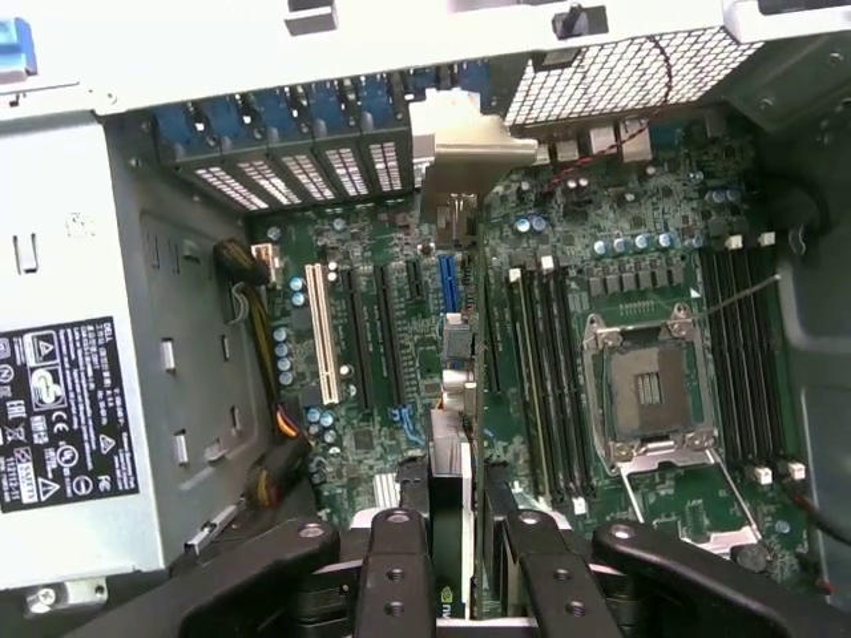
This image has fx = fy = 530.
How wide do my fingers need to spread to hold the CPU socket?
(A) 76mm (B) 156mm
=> A
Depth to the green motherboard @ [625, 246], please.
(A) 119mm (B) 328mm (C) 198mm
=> B
